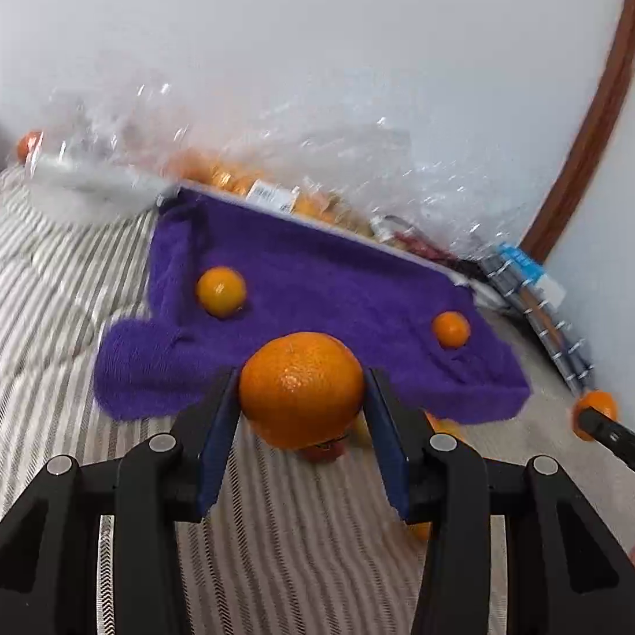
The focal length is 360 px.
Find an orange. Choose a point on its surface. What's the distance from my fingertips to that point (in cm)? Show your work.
Where the fingertips would meet: at (301, 377), depth ≈ 13.1 cm
Orange: at (302, 385), depth ≈ 10.2 cm
Forward = object depth - fingertip depth = 10.2 - 13.1 = -2.9 cm
Right of the fingertips ≈ 0.0 cm
Down from the fingertips ≈ -0.5 cm
Distance = √(forward² + right² + down²) = √((-2.9)² + 0.0² + (-0.5)²) = 2.9 cm
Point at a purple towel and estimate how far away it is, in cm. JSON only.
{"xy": [308, 278], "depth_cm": 34.4}
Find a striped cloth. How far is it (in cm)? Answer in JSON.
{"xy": [39, 312], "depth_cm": 18.2}
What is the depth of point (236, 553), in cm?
12.6
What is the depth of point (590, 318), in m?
0.568
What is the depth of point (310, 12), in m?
0.384
